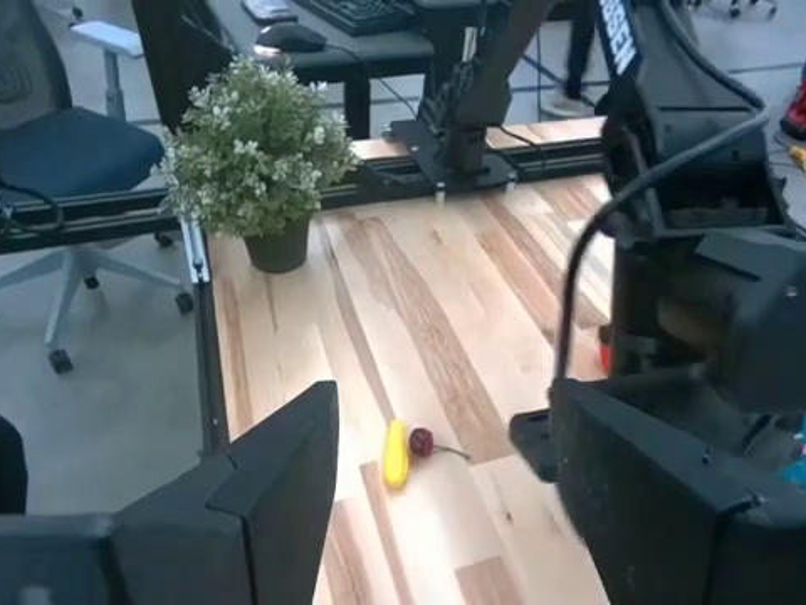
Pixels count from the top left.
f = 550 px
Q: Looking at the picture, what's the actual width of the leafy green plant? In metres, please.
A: Roughly 0.144 metres.
